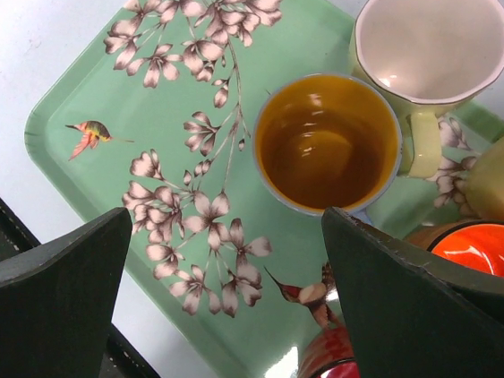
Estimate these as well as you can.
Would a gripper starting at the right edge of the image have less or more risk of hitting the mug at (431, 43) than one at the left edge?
More.
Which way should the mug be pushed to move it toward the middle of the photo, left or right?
Left.
